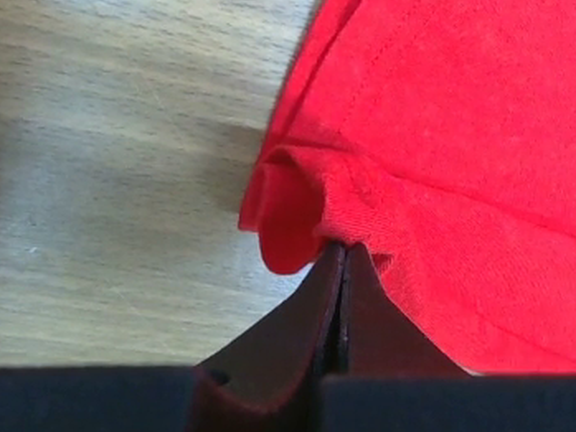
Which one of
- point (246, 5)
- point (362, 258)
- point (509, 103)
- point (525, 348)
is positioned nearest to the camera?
point (362, 258)

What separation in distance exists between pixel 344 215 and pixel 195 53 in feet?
0.187

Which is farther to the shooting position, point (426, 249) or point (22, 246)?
point (426, 249)

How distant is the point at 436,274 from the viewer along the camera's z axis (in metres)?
0.202

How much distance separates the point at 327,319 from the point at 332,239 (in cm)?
6.0

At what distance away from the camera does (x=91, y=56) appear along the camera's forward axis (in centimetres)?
16.5

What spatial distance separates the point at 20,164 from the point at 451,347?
0.138m

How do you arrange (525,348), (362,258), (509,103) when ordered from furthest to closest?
(525,348) → (509,103) → (362,258)

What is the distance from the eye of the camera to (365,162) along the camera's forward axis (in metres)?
0.185

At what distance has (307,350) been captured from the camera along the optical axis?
0.087 m

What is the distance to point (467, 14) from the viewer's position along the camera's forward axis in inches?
7.00

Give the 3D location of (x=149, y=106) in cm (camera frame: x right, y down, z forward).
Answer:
(-3.5, -2.9, 17.1)

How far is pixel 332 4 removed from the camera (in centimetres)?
17.1

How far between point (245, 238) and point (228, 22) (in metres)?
0.060

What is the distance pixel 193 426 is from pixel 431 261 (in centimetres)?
16.9

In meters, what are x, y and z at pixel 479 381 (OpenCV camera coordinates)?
(0.010, 0.009, 0.033)

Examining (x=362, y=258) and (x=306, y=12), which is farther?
(x=306, y=12)

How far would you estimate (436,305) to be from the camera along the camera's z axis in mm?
205

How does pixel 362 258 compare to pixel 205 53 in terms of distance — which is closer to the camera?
pixel 362 258

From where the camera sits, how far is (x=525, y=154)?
0.195 metres

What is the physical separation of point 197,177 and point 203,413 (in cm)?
14.2

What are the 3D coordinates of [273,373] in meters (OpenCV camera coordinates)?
(-0.002, 0.019, 0.079)

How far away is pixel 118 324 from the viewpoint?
18.8 cm
